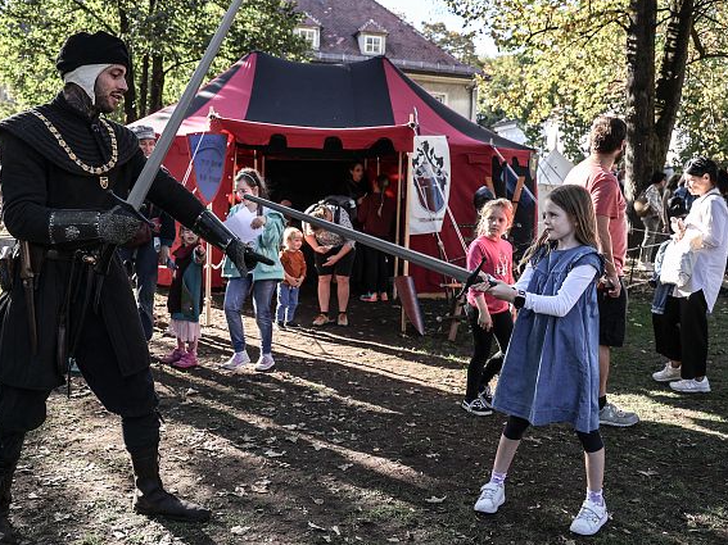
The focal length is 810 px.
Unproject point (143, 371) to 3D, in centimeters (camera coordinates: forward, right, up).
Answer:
(336, -92, -41)

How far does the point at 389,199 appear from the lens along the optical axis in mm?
10927

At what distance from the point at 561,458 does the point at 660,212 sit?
8622mm

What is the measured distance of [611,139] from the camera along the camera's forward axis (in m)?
4.71

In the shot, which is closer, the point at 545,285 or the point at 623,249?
the point at 545,285

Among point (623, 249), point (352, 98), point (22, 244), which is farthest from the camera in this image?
point (352, 98)

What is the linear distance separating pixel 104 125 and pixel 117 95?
0.45 ft

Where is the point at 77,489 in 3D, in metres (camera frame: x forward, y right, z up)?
(3.96, -1.40, -1.06)

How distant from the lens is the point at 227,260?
21.6 feet

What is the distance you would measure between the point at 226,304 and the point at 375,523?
308 cm

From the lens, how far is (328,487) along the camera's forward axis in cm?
408

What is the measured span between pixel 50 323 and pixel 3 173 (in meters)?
0.60

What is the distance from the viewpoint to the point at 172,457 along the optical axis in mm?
4476

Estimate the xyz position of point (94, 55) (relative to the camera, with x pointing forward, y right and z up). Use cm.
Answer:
(325, -109, 87)

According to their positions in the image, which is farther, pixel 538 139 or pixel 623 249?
pixel 538 139

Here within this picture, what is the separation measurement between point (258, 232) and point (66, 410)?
211 centimetres

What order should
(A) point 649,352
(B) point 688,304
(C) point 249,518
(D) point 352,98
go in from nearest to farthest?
1. (C) point 249,518
2. (B) point 688,304
3. (A) point 649,352
4. (D) point 352,98

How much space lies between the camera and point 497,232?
5.20 metres

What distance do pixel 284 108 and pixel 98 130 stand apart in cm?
705

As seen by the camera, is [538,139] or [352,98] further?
[538,139]

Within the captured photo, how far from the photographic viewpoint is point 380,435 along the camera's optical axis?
5020mm

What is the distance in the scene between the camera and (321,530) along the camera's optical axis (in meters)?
3.56

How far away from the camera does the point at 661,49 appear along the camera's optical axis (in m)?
18.1
